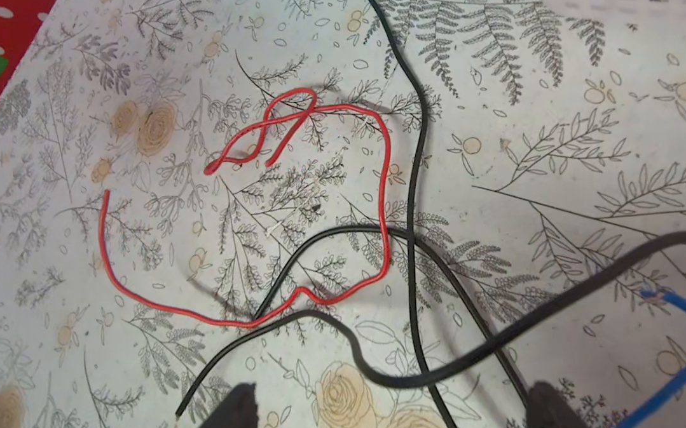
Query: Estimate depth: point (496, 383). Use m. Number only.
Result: 0.169
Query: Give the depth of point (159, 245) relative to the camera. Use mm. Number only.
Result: 286
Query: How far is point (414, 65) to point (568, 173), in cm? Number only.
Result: 9.5
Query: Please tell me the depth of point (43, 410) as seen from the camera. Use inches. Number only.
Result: 12.0
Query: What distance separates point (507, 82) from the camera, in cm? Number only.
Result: 19.0
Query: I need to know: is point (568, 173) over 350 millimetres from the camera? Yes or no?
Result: no
